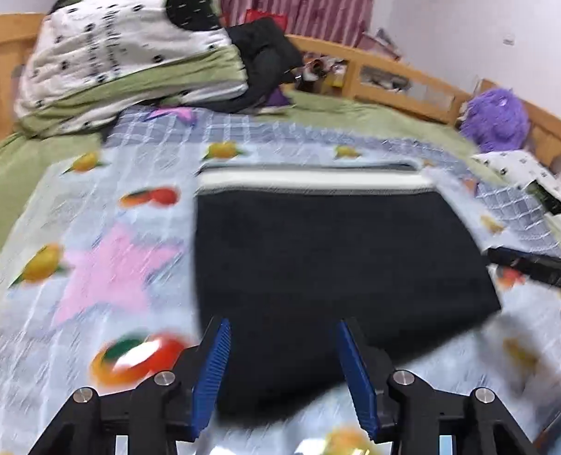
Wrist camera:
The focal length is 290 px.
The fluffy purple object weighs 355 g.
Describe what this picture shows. A gripper is held over a dark piece of cloth laid on a bed with a fruit and star pattern, with bedding and a wooden rail behind it.
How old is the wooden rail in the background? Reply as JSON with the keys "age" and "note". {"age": null, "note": "The age of the wooden rail can't be told from the photo."}
How far does the camera sit from the bedspread near (x=112, y=263)? The bedspread near (x=112, y=263) sits 9.9 inches from the camera.
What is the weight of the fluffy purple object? 355 g
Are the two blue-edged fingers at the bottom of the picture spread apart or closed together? They are spread apart.
